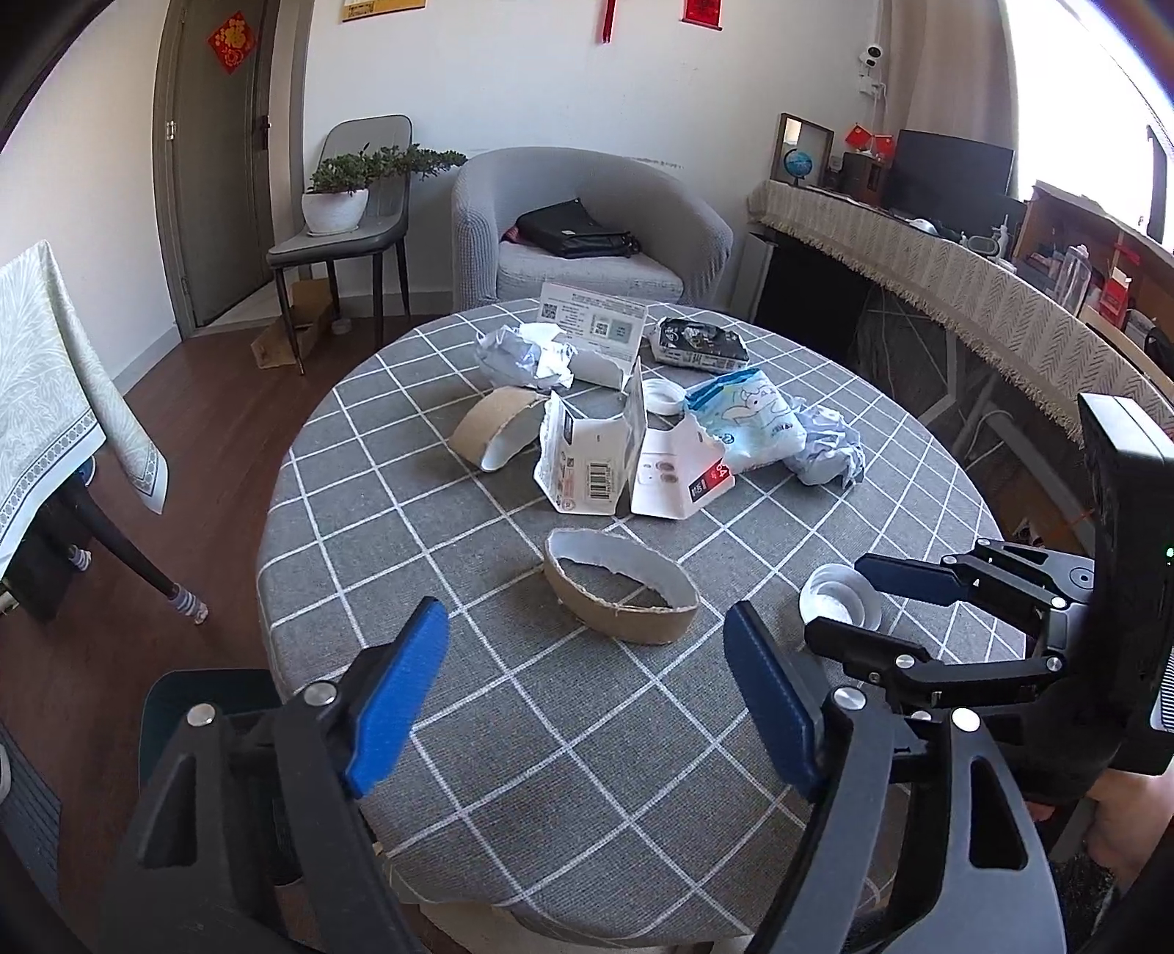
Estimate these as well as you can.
1. What length does the brown cardboard tube at pixel column 633, row 624 have, in m? Tell me briefly.
That's around 0.058 meters.
2. The brown cardboard tube at pixel column 633, row 624 — depth, in m? Tell me briefly.
It's 0.153 meters away.
3. How far does the brown cardboard tube at pixel column 633, row 624 sit from the grey armchair at pixel column 687, row 240, in m? Tell me briefly.
About 1.166 meters apart.
